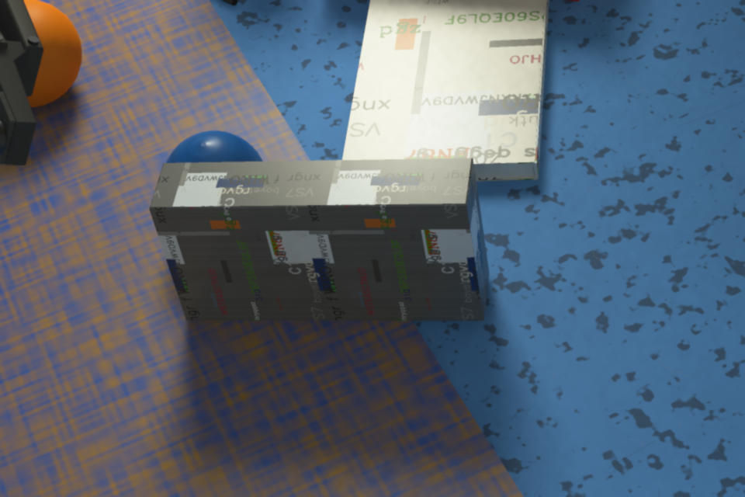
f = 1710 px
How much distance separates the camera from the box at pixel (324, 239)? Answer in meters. I'd estimate 0.977 m.
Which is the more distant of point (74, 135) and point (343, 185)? My answer is point (74, 135).
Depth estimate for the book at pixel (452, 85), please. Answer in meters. That's 1.143 m.
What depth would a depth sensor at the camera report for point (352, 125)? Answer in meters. Somewhere near 1.129 m.
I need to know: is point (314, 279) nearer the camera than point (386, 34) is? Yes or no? Yes
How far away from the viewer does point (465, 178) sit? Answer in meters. Point (465, 178) sits about 0.956 m away.
